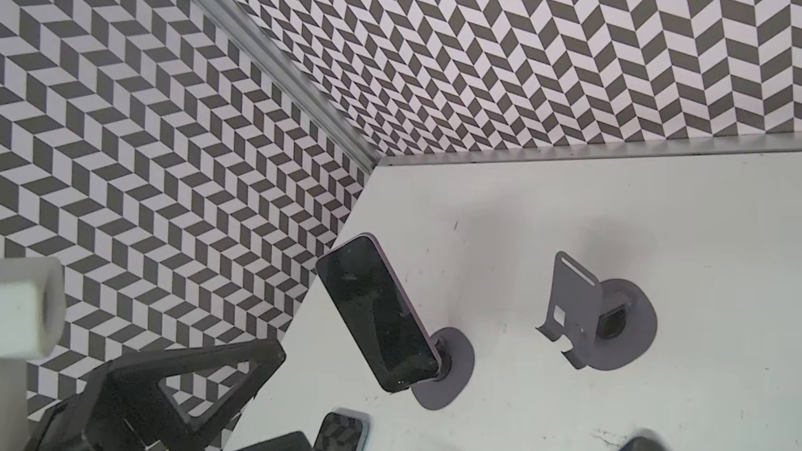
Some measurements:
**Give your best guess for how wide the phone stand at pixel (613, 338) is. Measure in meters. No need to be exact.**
Approximately 0.10 m

